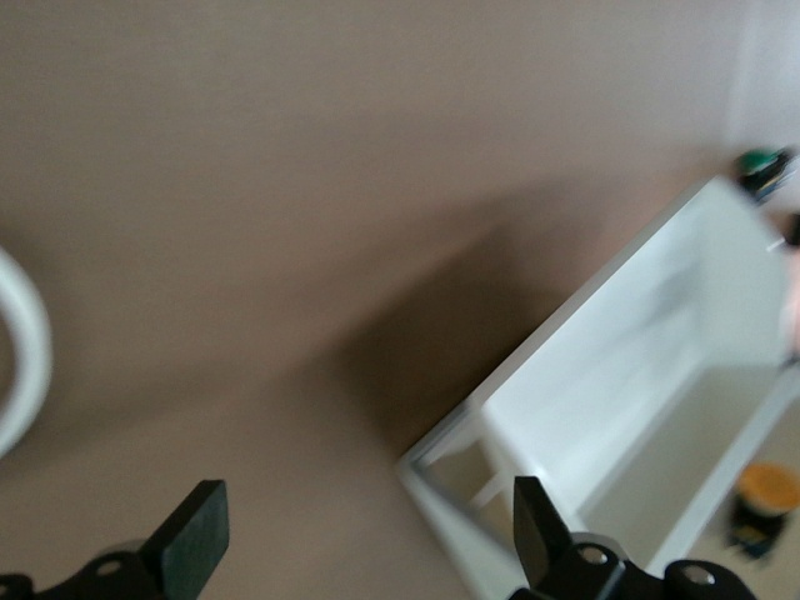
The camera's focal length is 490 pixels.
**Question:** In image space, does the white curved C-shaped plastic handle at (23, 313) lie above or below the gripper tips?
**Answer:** above

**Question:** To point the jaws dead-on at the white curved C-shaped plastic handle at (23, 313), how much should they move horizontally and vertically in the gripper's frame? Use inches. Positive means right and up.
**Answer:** [-7.1, 2.0]

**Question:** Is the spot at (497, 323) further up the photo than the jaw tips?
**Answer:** yes

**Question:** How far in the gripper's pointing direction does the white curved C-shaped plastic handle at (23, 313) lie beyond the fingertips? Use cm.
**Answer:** 8.0

